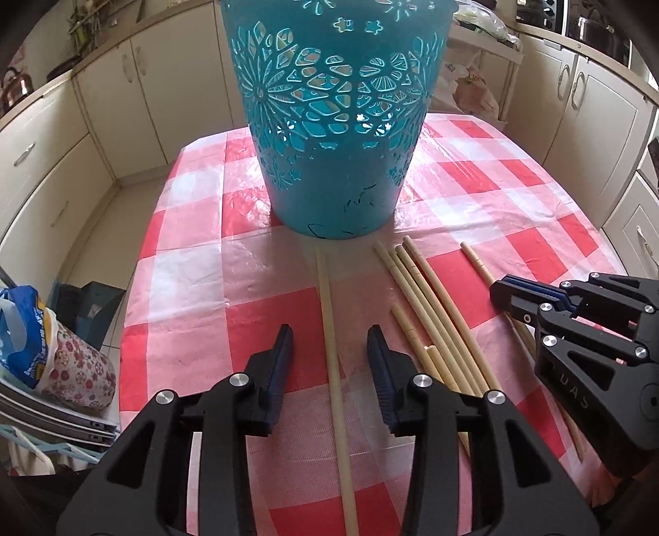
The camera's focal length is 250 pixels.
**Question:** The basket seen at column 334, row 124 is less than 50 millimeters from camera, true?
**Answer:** No

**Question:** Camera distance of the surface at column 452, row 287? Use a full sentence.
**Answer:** The surface at column 452, row 287 has a depth from the camera of 149 millimeters.

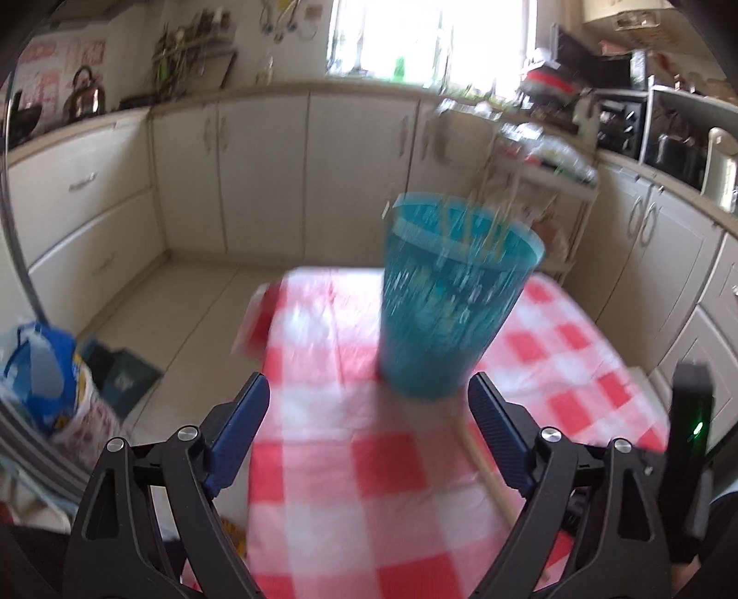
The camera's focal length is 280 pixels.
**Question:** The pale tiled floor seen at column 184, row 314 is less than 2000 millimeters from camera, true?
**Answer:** Yes

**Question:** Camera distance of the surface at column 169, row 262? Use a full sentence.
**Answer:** The surface at column 169, row 262 has a depth from the camera of 1171 millimeters.

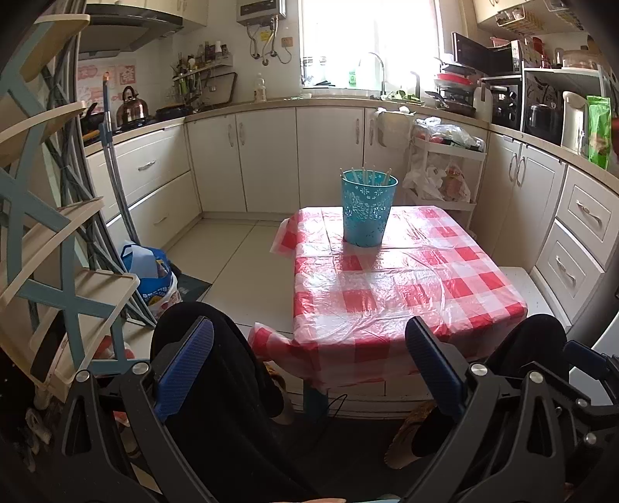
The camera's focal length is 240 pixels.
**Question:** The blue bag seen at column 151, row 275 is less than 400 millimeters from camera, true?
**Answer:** No

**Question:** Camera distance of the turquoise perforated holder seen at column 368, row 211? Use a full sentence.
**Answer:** The turquoise perforated holder seen at column 368, row 211 has a depth from the camera of 504 millimeters.

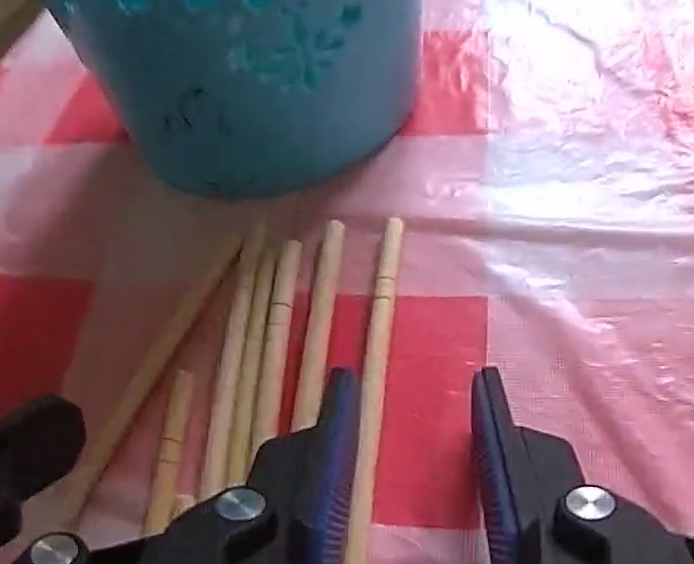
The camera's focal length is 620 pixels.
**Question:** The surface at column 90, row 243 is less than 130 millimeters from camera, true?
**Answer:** No

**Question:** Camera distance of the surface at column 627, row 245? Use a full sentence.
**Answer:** The surface at column 627, row 245 has a depth from the camera of 147 millimeters.

